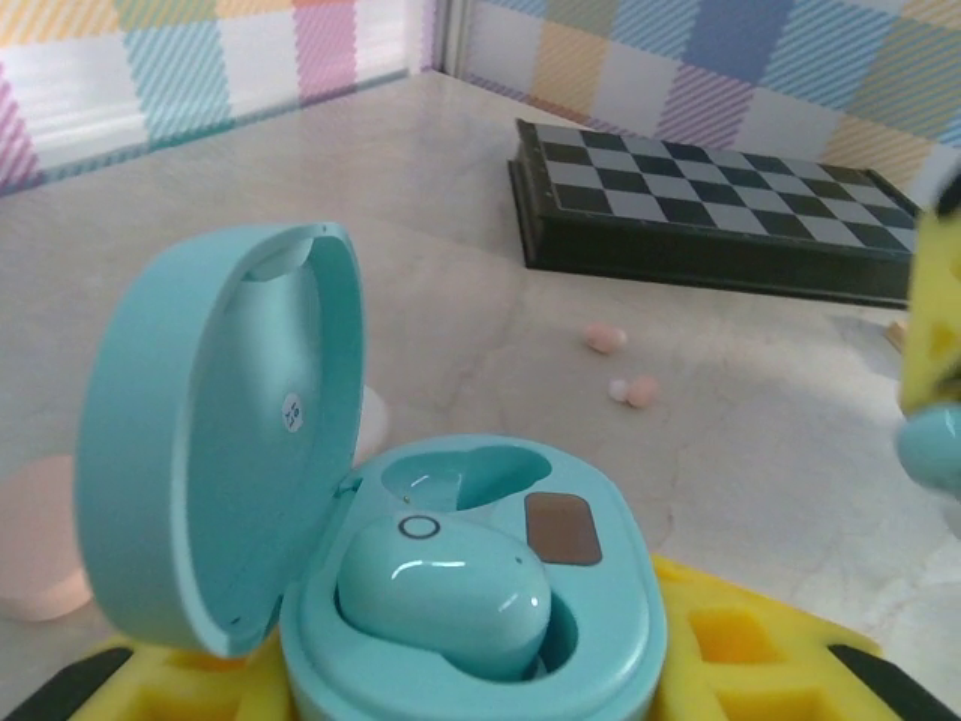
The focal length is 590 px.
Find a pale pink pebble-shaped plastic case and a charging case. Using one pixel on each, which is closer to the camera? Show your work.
Pale pink pebble-shaped plastic case: at (45, 586), depth ≈ 19.7 cm
Charging case: at (225, 502), depth ≈ 7.0 cm
Compare the depths: 7.0 < 19.7
Closer to the camera: charging case
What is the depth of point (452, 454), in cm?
9.0
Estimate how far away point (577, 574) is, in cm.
6.4
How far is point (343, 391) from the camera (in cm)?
9.5
